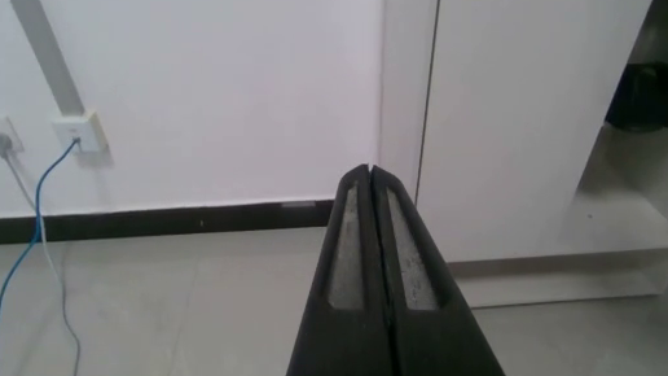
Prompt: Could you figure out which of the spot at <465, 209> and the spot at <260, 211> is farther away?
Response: the spot at <260, 211>

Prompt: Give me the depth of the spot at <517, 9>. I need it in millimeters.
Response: 388 millimeters

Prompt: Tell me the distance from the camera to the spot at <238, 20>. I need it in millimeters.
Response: 589 millimeters

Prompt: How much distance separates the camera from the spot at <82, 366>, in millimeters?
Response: 591 millimeters

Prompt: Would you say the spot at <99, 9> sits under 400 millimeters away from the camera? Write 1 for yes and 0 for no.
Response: 0

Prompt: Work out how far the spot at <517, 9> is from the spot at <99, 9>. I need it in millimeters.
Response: 526 millimeters

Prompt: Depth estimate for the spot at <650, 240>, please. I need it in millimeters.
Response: 606 millimeters

